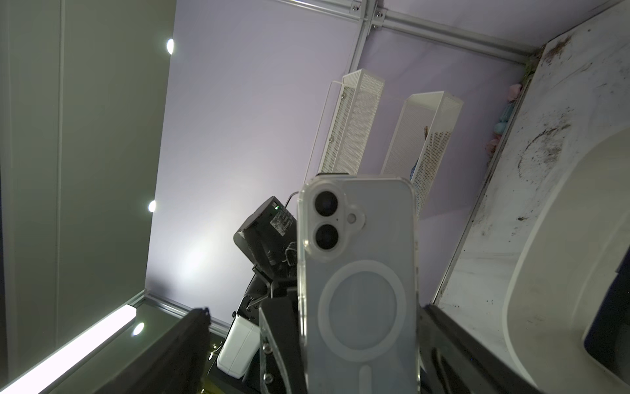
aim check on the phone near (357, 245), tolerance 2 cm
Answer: no
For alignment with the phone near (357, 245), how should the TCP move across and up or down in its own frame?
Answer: 1.9 cm right; 2.8 cm up
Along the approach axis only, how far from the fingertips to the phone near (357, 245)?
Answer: 1.1 cm
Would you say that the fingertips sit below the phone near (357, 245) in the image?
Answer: yes
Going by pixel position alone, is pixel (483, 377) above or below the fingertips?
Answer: below
